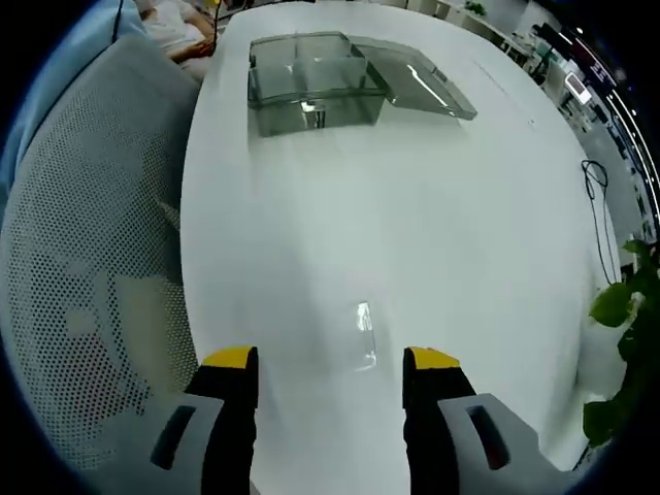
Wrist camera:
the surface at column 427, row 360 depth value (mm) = 85
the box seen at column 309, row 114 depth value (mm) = 153
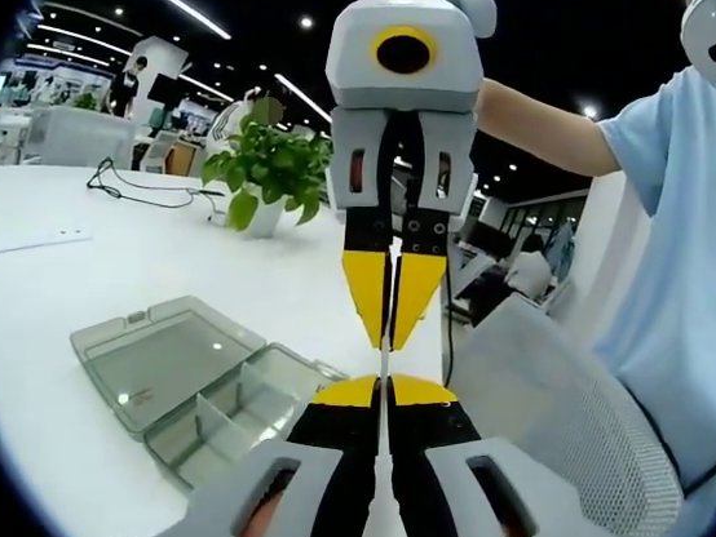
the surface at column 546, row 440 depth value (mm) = 172
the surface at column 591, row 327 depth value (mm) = 1398
